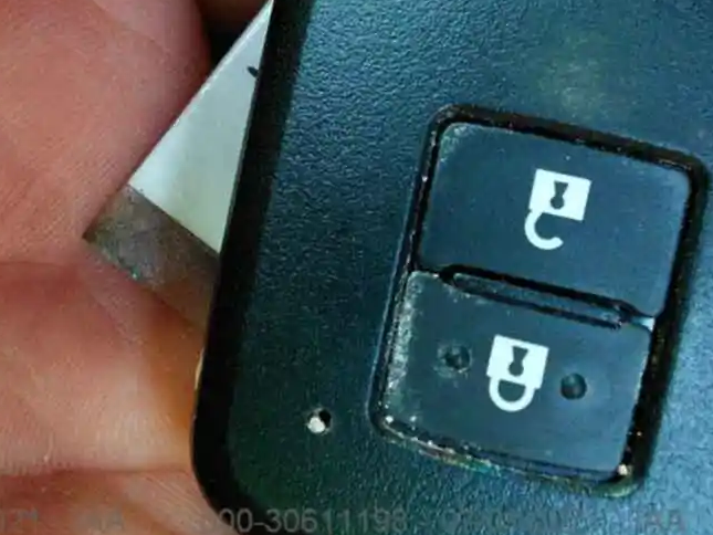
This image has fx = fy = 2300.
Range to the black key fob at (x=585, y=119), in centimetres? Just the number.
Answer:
15.6
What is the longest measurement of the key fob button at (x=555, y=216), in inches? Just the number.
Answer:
0.7
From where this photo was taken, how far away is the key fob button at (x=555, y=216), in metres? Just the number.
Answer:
0.156
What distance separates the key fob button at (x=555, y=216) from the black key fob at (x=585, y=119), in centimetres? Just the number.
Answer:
0.7
